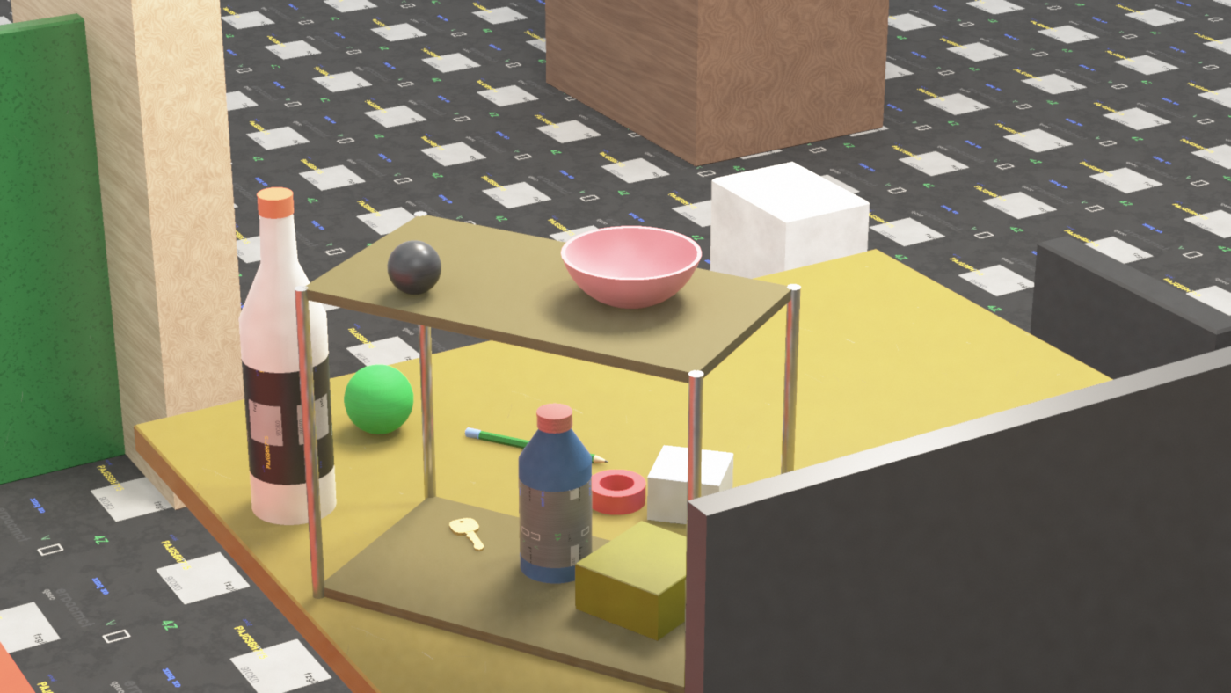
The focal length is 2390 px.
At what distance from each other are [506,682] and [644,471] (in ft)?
1.242

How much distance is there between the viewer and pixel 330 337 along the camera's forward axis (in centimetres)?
437.5

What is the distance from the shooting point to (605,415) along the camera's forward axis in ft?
7.653

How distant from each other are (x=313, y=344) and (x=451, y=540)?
20.9 cm

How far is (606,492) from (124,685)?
4.549ft

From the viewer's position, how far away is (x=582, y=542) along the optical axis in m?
2.015

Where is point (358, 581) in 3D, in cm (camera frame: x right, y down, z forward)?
(-21.8, 19.9, 202.2)

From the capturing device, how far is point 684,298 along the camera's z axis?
188.5 cm

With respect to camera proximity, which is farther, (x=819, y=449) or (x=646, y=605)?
(x=819, y=449)

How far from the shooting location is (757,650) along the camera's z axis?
4.585ft

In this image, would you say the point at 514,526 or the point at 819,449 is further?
the point at 819,449

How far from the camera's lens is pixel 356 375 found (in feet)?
7.466

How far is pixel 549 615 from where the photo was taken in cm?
197.3

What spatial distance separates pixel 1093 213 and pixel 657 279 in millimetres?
3269

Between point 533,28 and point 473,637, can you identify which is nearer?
point 473,637

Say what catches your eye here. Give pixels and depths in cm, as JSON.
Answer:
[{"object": "box", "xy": [674, 478], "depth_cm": 211.8}]

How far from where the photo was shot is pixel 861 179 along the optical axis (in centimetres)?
512.1

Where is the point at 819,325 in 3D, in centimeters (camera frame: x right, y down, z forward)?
(21.5, -2.2, 252.8)
